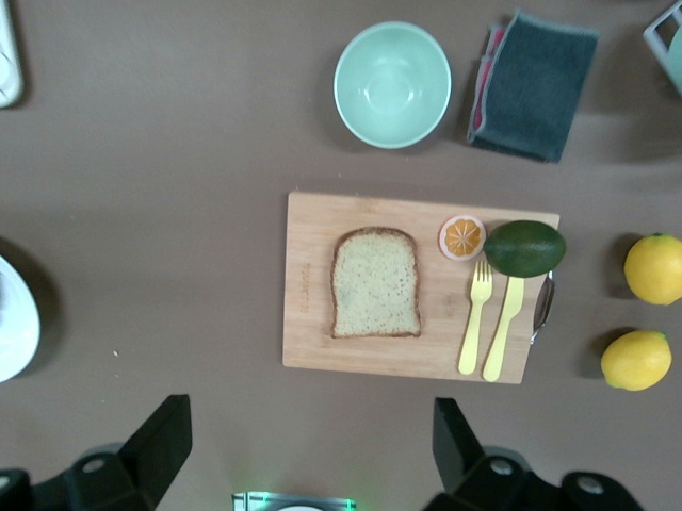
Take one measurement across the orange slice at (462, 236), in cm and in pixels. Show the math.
True size ≈ 5.6 cm
Edges: (462, 215), (462, 260)
Size in pixels = 260 − 215 = 45 px
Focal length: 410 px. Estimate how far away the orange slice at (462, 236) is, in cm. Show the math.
Depth = focal length × true size ÷ size in pixels = 410 × 5.6 ÷ 45 = 51.0 cm
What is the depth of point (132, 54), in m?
0.470
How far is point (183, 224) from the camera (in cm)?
52.6
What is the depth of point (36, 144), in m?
0.501
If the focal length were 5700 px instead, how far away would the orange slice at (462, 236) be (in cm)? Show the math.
Depth = focal length × true size ÷ size in pixels = 5700 × 5.6 ÷ 45 = 709.3 cm
